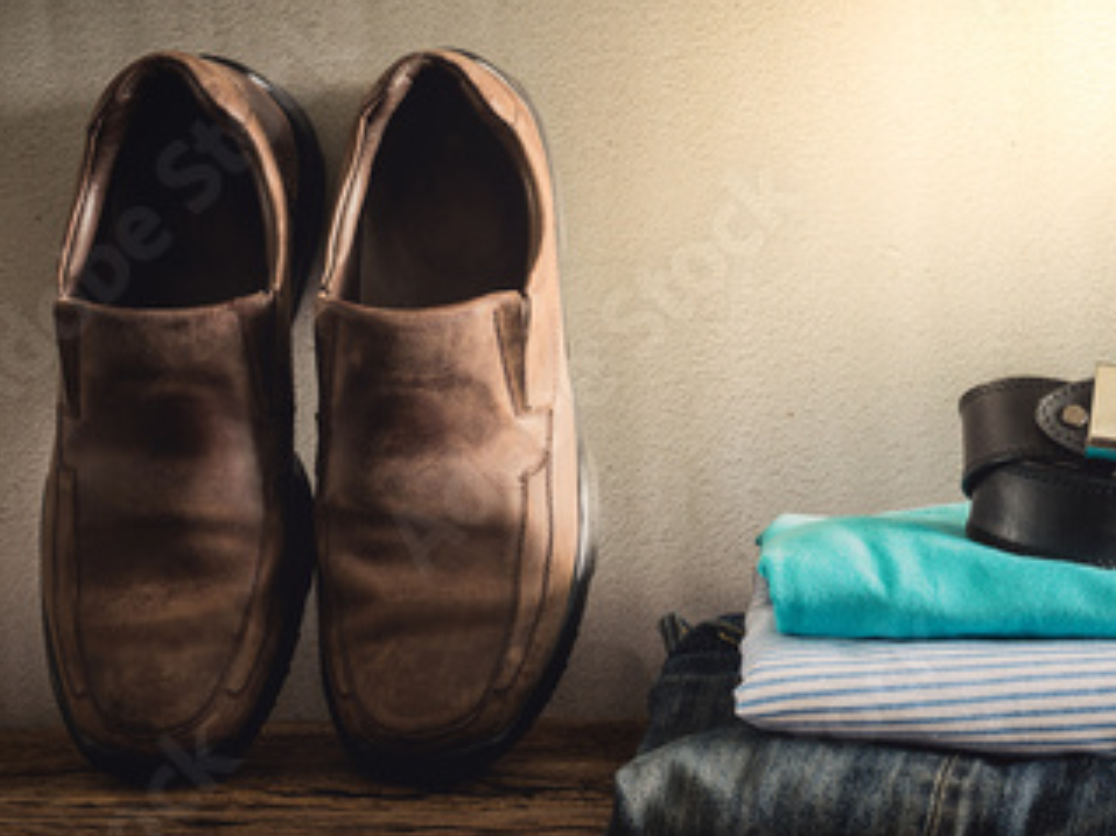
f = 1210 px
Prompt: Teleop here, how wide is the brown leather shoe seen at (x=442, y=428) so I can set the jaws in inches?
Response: 4.5

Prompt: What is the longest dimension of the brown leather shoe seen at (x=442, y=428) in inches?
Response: 13.1

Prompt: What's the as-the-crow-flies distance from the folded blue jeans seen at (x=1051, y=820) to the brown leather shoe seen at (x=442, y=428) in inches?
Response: 11.6

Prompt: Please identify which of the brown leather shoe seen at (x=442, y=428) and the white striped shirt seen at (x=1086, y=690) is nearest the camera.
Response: white striped shirt

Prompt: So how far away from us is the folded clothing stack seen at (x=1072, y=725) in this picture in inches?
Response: 16.9

